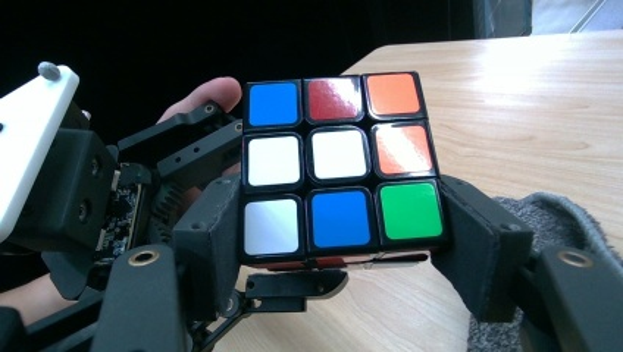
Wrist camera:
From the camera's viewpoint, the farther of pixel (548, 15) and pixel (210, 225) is pixel (548, 15).
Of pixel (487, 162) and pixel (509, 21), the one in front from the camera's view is pixel (487, 162).
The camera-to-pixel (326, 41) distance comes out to 1.2 m.
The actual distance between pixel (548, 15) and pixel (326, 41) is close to 1.5 m.
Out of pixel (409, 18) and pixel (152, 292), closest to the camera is pixel (152, 292).
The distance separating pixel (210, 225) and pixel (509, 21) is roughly 1.9 m.
